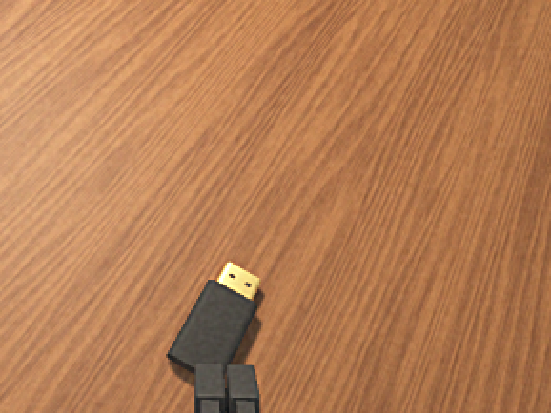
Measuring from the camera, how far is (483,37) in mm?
331

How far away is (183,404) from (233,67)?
168 mm

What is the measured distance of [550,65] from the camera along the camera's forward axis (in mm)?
333

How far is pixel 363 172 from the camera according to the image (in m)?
0.26

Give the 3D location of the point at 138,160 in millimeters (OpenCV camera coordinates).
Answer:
(-62, -21, 224)

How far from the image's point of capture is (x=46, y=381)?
0.565 ft

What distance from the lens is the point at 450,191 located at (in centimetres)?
26.6

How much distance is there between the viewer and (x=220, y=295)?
19.6cm

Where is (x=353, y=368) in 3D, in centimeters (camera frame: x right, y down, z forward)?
(3.0, 6.4, 20.8)

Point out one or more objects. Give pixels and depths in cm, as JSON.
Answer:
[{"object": "plug", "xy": [216, 320], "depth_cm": 19.1}]

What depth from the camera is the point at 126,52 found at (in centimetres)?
25.1

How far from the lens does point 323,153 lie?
0.837ft
